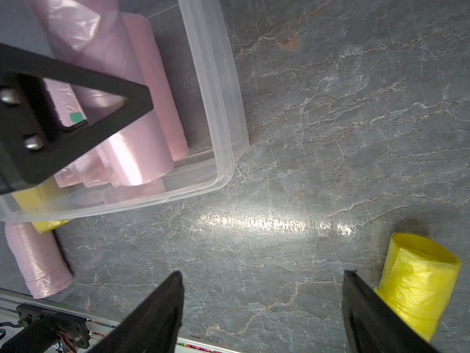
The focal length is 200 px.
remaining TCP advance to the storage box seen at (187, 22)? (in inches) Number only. 3.3
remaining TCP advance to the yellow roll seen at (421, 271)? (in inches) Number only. 2.2
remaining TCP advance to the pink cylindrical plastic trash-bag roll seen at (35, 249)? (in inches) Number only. 6.9
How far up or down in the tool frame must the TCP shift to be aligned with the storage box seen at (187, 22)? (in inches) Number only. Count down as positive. -4.3
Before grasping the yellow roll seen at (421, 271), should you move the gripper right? Yes.
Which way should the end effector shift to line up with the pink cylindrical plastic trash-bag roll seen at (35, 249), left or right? left
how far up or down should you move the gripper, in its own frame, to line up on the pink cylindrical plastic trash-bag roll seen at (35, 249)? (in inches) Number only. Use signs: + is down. 6.5
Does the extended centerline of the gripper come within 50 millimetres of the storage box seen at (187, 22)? No.
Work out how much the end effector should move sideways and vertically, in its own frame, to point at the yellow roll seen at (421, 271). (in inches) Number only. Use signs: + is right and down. [5.4, 2.3]
